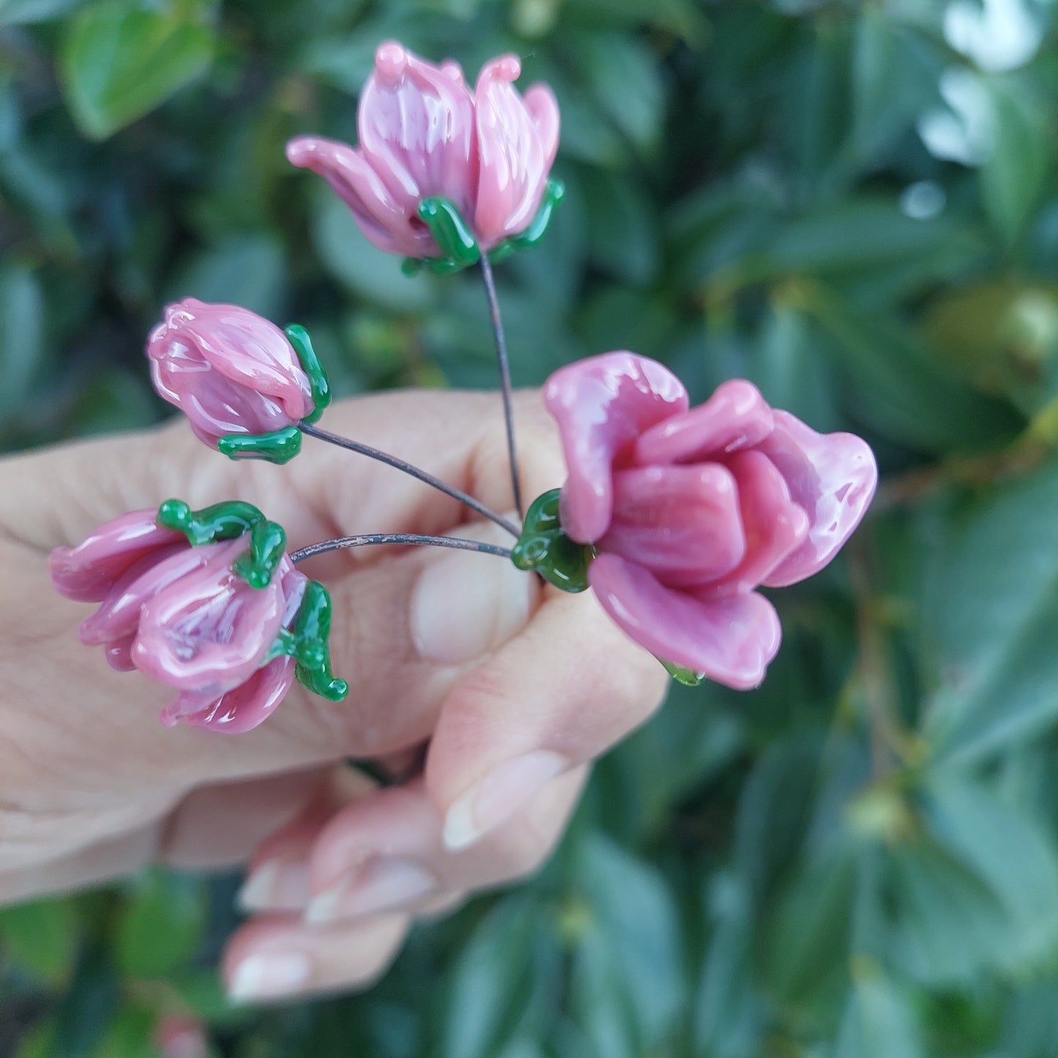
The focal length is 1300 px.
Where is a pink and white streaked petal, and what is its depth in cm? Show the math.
Pixel: (690, 622)
Endpoints: (589, 578), (770, 658)
Size in the image = sqrt((770 - 589)^2 + (658 - 578)^2) = 198 px
Actual size ≈ 1.9 cm
Distance = focal length * actual size / size in the image = 1300 * 1.9 / 198 = 12.5 cm
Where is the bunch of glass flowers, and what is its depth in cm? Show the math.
Pixel: (610, 417)
Endpoints: (51, 556), (863, 442)
Size in the image = sqrt((863 - 51)^2 + (556 - 442)^2) = 820 px
Actual size ≈ 8.4 cm
Distance = focal length * actual size / size in the image = 1300 * 8.4 / 820 = 13.3 cm
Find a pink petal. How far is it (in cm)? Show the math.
Pixel: (418, 131)
Endpoints: (390, 40), (435, 252)
Size in the image = sqrt((435 - 390)^2 + (252 - 40)^2) = 217 px
Actual size ≈ 2.4 cm
Distance = focal length * actual size / size in the image = 1300 * 2.4 / 217 = 14.4 cm
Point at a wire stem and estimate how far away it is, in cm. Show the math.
Pixel: (504, 377)
Endpoints: (487, 254), (520, 516)
Size in the image = sqrt((520 - 487)^2 + (516 - 254)^2) = 264 px
Actual size ≈ 3.0 cm
Distance = focal length * actual size / size in the image = 1300 * 3.0 / 264 = 14.8 cm
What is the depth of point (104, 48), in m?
0.222
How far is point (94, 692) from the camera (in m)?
0.169
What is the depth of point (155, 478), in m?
0.190
